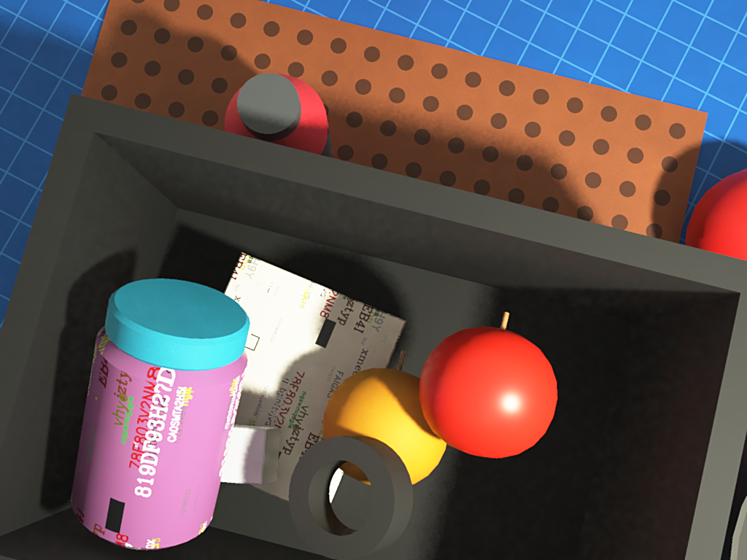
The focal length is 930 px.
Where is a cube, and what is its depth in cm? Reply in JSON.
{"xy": [252, 455], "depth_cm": 44.5}
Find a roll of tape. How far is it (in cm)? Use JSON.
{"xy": [317, 504], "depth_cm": 41.4}
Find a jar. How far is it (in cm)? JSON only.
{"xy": [159, 413], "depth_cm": 37.6}
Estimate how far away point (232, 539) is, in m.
0.51
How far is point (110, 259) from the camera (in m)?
0.45
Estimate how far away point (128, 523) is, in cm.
39.6
